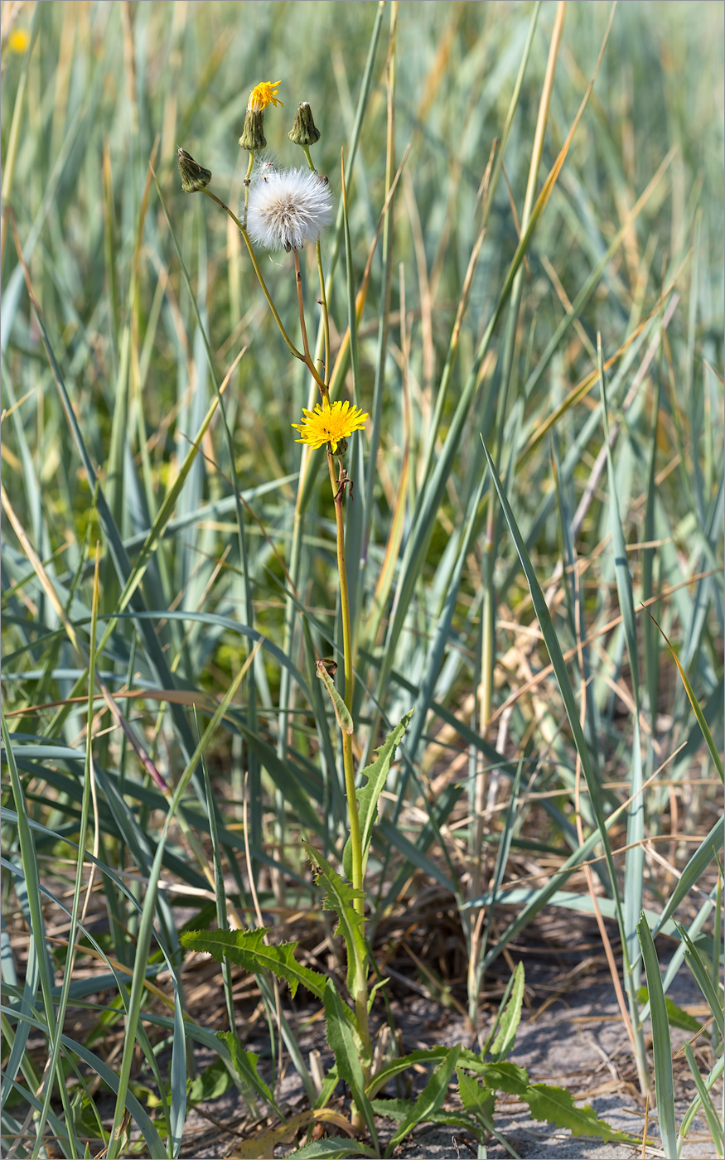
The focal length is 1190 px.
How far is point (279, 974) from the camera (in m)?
0.666
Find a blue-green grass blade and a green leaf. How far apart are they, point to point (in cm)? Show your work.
Blue-green grass blade: at (564, 684), depth ≈ 63.0 cm
Green leaf: at (660, 1041), depth ≈ 60.4 cm
Gap in the image plane ≈ 18.4 cm
Depth gap = 63.0 − 60.4 = 2.6 cm
Straight-line distance = √(gap in the image plane² + depth gap²) = √(18.4² + 2.6²) = 18.6 cm
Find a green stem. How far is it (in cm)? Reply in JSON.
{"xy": [345, 756], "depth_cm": 62.1}
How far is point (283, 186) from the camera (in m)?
0.554
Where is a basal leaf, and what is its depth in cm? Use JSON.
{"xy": [374, 792], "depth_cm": 64.9}
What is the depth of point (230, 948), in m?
0.653
